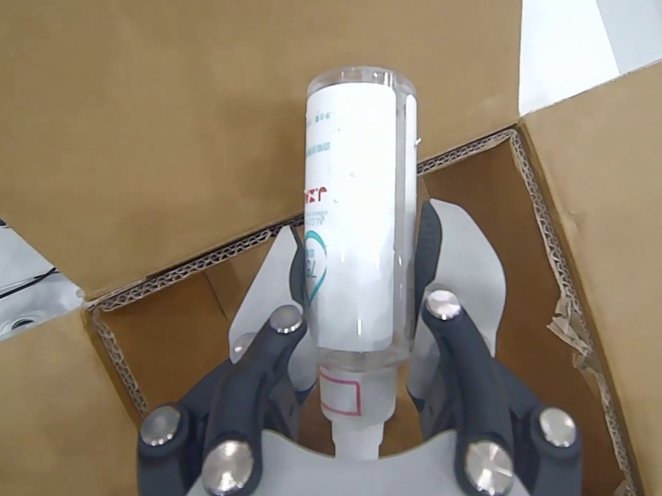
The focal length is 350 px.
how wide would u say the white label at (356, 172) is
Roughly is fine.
1 in

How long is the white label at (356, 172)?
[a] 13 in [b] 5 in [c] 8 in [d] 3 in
[d]

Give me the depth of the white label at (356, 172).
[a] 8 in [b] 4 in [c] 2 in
[b]

